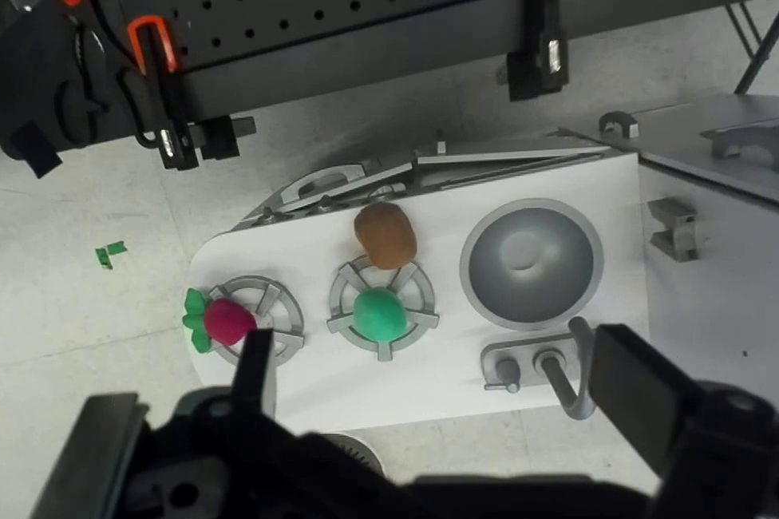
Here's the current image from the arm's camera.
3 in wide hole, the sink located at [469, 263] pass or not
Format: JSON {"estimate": false}
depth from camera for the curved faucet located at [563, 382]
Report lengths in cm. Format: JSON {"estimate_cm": 63.6}
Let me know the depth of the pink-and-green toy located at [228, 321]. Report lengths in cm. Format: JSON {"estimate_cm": 72.3}
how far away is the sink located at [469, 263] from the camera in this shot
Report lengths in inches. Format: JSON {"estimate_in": 27.3}
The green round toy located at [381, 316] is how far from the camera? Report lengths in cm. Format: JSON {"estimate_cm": 65.3}
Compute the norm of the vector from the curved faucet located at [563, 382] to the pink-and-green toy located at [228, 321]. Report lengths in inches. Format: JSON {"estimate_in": 15.5}
